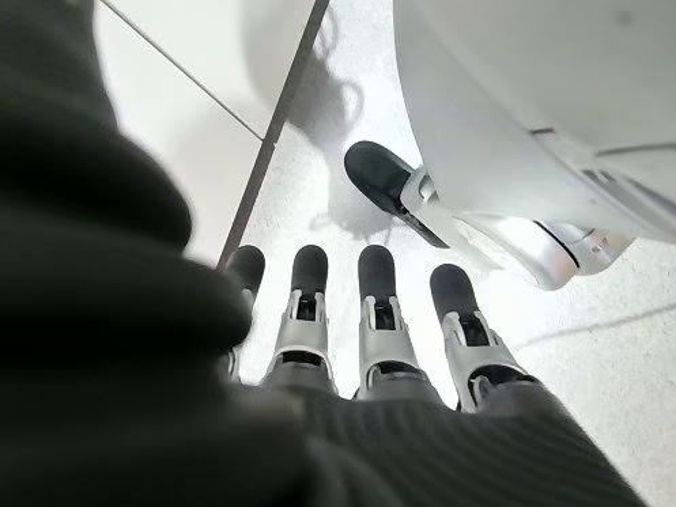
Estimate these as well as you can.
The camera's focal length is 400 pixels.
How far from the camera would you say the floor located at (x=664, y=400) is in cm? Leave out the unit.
46.0
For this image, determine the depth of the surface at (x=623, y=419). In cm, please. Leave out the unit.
46.4
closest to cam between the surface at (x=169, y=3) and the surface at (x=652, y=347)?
surface at (x=169, y=3)
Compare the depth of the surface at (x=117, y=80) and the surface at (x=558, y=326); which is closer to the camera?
surface at (x=117, y=80)
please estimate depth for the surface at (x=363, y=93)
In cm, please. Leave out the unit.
54.3
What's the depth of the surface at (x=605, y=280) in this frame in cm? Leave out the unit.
47.6
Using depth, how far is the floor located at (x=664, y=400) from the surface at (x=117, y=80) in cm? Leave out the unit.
60.3
